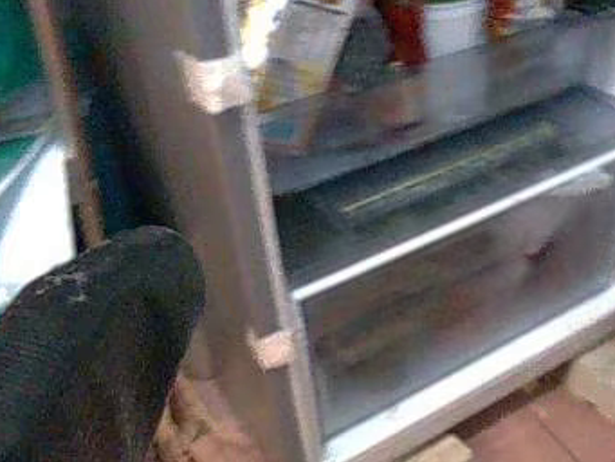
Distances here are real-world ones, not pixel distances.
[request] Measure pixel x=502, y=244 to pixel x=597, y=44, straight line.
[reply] About 268 mm.
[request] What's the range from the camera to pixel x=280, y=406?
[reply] About 708 mm.
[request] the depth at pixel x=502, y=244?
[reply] About 771 mm.
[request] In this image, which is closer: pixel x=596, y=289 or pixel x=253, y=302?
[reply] Pixel x=253, y=302.
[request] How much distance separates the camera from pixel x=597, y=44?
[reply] About 820 mm.
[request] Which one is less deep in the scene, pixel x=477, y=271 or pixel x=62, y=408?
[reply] Pixel x=62, y=408.
